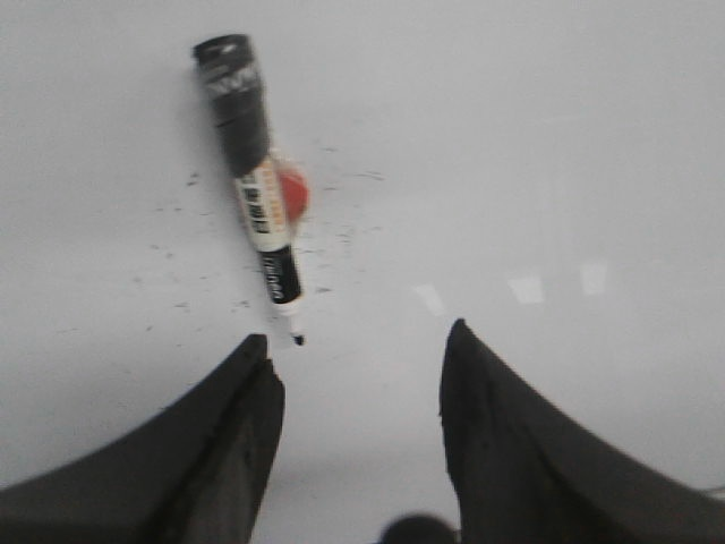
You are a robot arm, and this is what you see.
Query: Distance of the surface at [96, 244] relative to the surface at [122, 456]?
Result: Estimated: 19.9 centimetres.
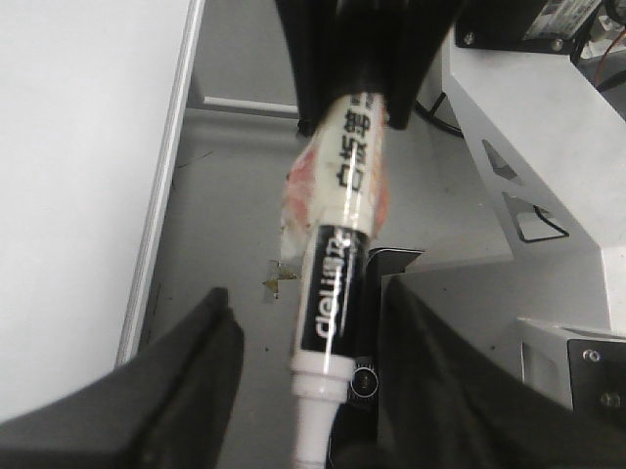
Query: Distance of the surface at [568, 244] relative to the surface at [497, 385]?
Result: Estimated: 44.9 centimetres.
